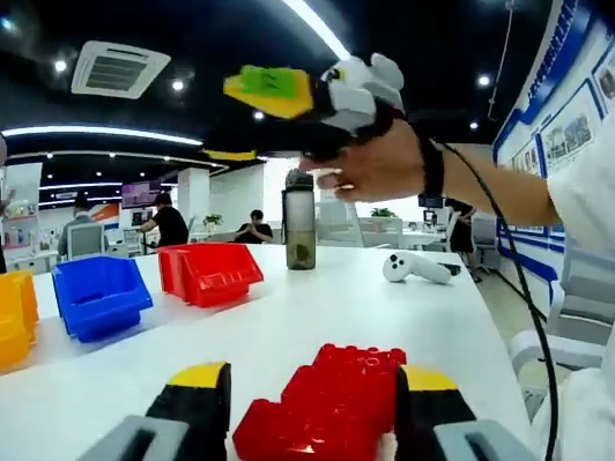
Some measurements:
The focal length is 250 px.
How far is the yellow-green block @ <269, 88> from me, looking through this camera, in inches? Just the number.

4.6

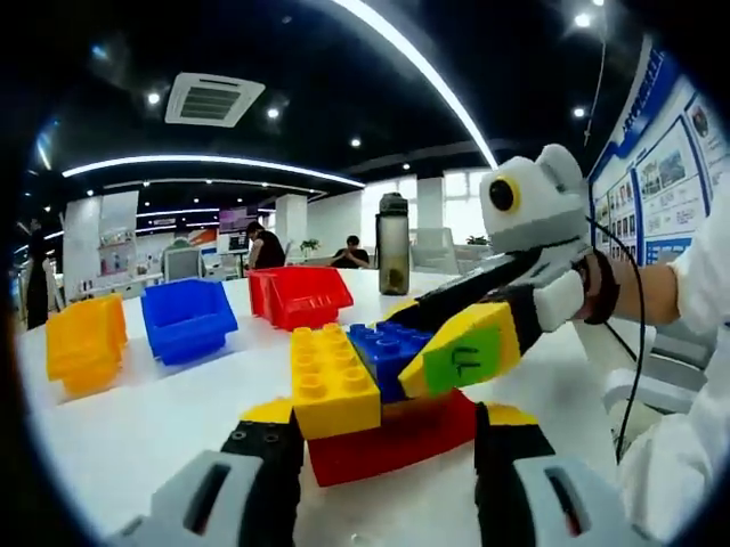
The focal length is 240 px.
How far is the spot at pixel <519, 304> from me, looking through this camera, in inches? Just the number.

3.5

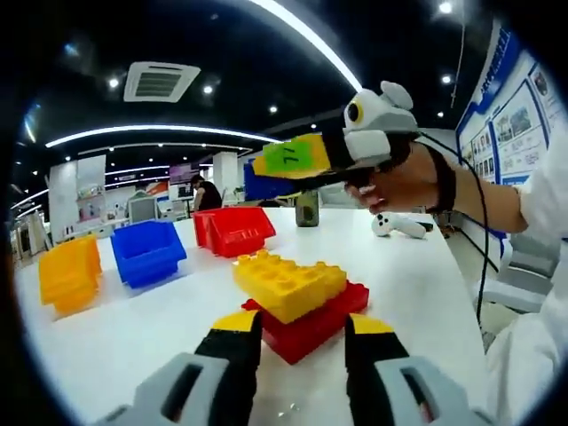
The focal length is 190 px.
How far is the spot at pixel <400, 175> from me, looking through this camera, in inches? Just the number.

7.1

